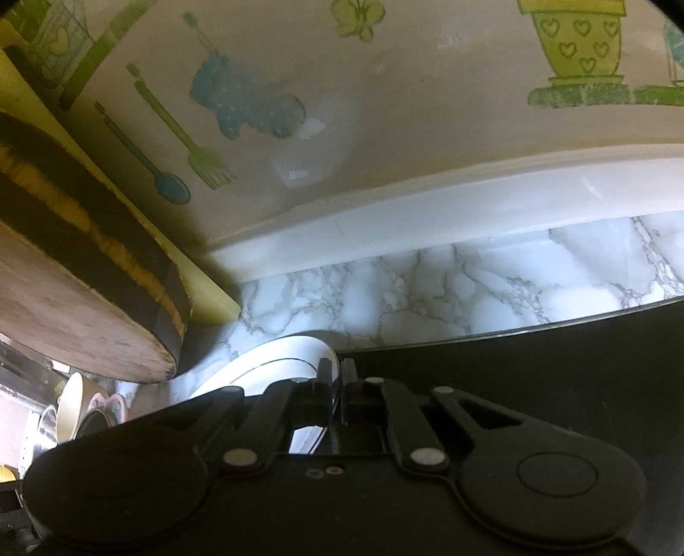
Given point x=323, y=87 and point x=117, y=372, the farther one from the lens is point x=117, y=372.
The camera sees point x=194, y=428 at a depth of 2.5 inches.
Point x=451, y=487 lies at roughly 1.8 inches from the camera.
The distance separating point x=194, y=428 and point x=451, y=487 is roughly 2.2 inches.
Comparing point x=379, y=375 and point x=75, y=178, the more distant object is point x=379, y=375.
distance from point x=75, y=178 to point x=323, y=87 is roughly 6.0 inches
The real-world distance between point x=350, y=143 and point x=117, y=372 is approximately 14.0 inches.
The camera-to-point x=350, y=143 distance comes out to 7.5 inches.
